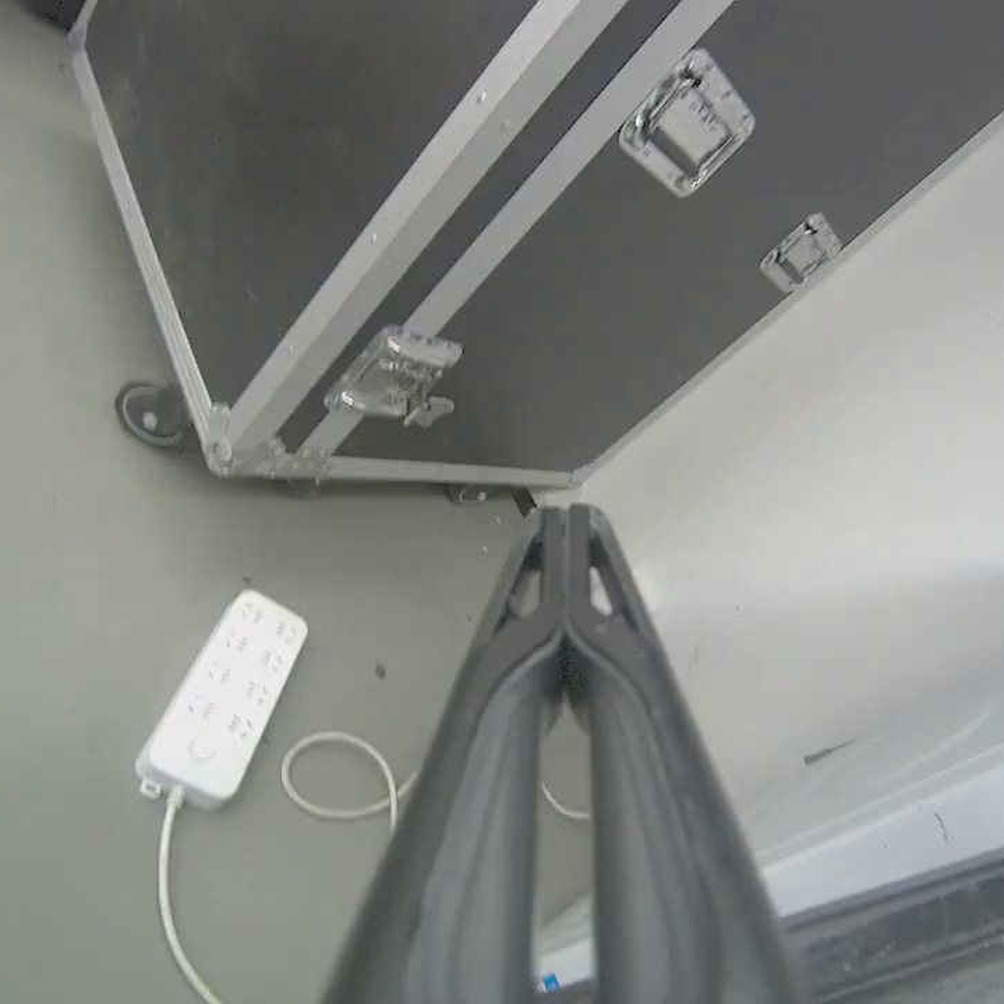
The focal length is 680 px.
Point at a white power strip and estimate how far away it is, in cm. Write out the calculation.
Location: (223, 697)
Endpoints: (183, 679), (268, 721)
Apparent size = sqrt((268 - 183)^2 + (721 - 679)^2) = 95 px
Physical size: about 10.2 cm
Depth = focal length * physical size / apparent size = 680 * 10.2 / 95 = 73.0 cm
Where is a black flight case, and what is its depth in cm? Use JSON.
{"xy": [593, 280], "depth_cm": 93.3}
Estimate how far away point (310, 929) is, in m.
0.67
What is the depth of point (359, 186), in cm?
74.4
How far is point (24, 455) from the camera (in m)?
0.80
